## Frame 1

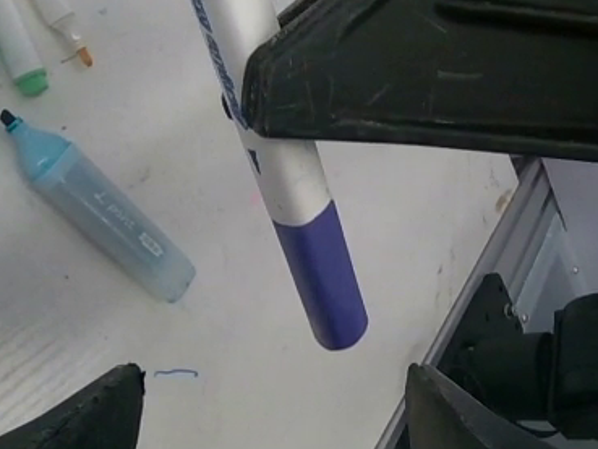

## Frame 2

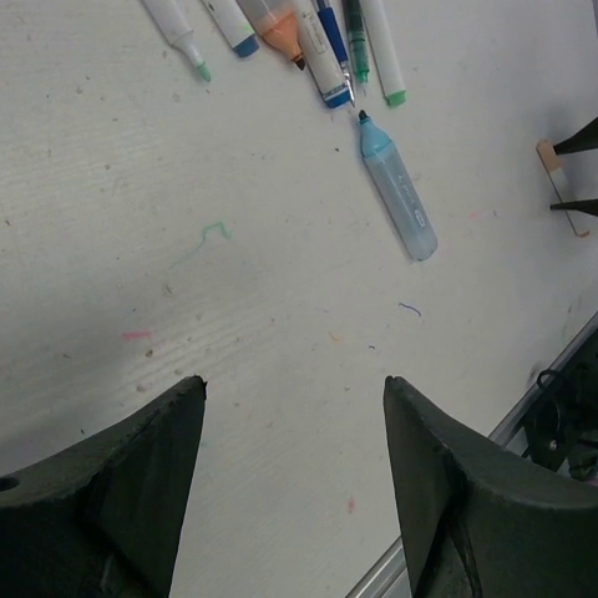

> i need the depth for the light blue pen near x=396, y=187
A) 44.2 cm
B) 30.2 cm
B
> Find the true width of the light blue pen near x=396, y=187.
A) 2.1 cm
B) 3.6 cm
A
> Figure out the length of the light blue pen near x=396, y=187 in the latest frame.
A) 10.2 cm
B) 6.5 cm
A
